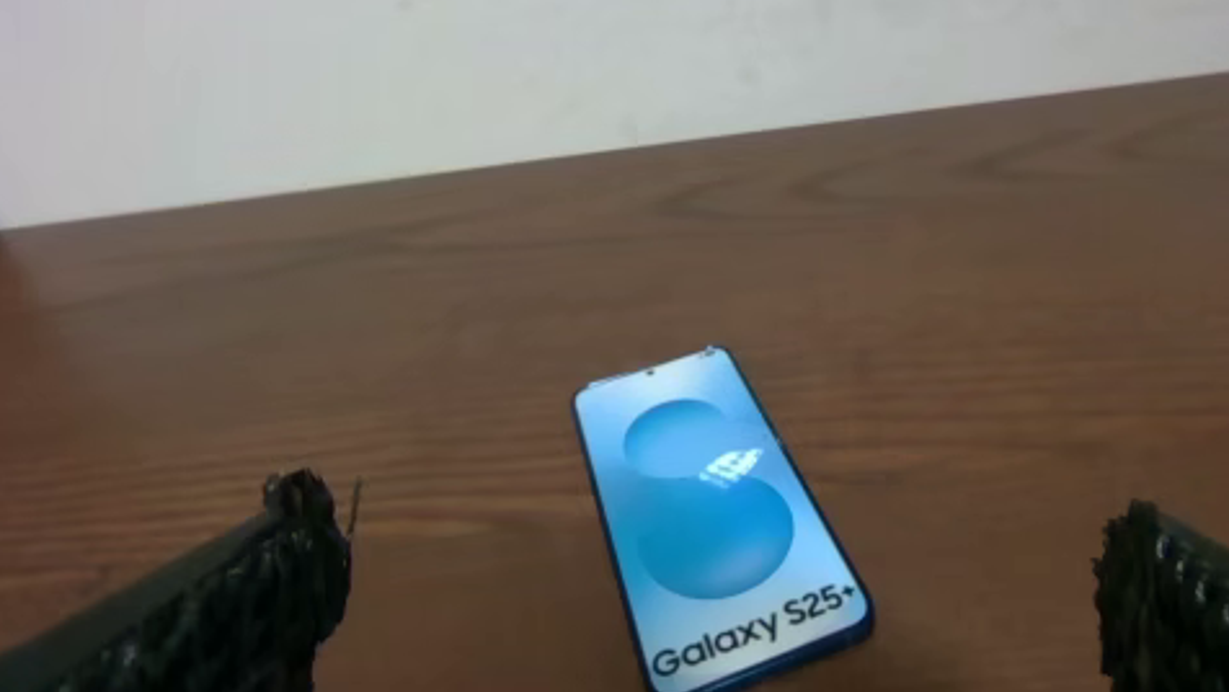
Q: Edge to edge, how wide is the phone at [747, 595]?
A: 7.3 cm
